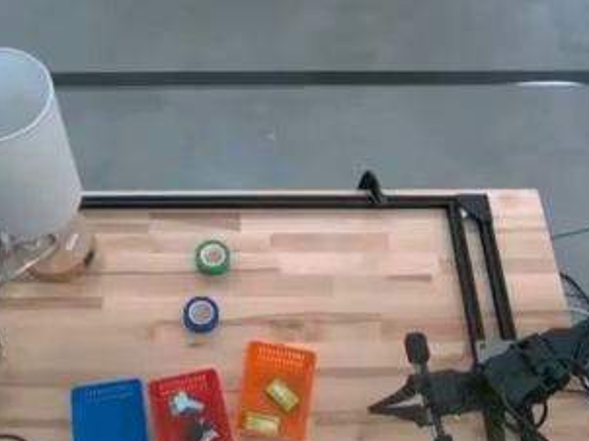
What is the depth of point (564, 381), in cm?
83.3
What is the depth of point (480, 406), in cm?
85.8
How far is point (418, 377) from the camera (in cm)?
88.3
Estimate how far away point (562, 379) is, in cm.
83.4
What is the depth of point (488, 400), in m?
0.85
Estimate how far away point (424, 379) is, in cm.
88.0
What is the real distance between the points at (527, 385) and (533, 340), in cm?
10.8
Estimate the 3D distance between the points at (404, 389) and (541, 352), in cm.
18.7
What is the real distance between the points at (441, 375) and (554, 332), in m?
0.18
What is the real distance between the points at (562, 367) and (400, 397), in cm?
21.5
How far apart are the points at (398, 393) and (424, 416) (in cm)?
4.6
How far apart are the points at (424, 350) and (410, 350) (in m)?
0.02
